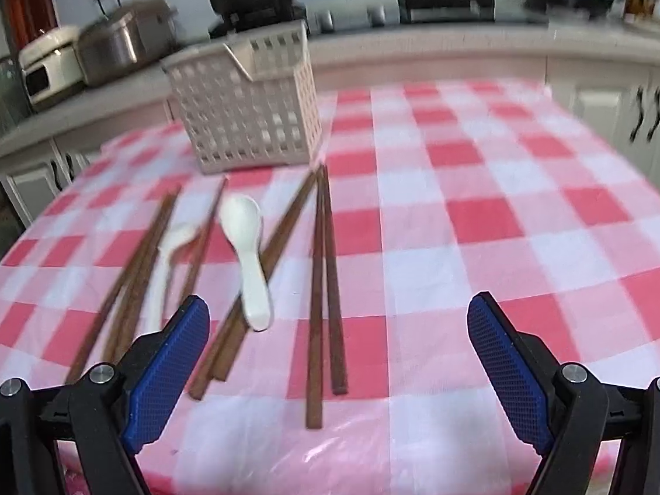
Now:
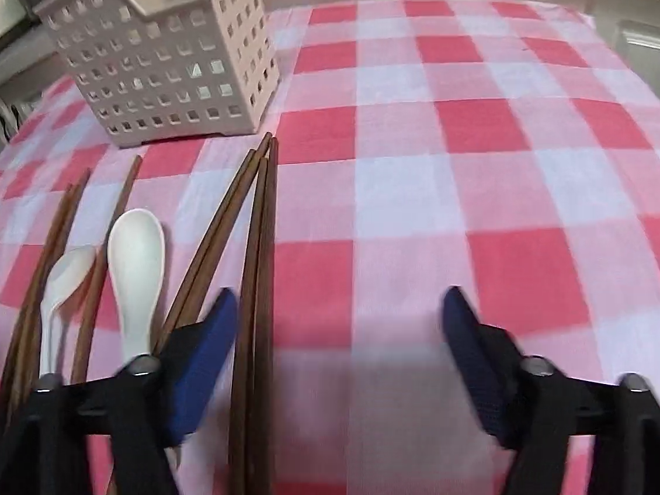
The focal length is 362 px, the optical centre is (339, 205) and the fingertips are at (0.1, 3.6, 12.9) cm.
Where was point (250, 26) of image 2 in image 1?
[309, 96]
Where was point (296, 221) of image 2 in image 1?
[342, 227]
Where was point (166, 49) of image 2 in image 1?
[259, 103]
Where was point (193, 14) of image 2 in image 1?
[281, 81]
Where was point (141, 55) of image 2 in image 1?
[241, 106]
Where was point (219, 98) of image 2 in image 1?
[290, 138]
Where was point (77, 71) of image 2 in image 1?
[187, 113]
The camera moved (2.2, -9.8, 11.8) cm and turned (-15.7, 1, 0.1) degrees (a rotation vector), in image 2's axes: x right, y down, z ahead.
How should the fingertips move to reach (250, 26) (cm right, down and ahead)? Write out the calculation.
In image 1: (309, 96)
Lens distortion: too large to triangulate
Estimated depth ≈ 22.0 cm
Right of the camera ≈ -6.1 cm
Down from the camera ≈ -12.2 cm
Offset = (right, down, depth) − fingertips = (-6.1, -12.2, 22.0) − (0.1, 3.6, 12.9) = (-6.2, -15.8, 9.1) cm
Is that point where the fingertips would close? no
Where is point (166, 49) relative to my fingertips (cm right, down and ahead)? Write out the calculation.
In image 1: (259, 103)
Lens distortion: too large to triangulate
Estimated depth ≈ 19.4 cm
Right of the camera ≈ -10.9 cm
Down from the camera ≈ -9.9 cm
Offset = (right, down, depth) − fingertips = (-10.9, -9.9, 19.4) − (0.1, 3.6, 12.9) = (-11.0, -13.5, 6.5) cm
Is that point where the fingertips would close? no
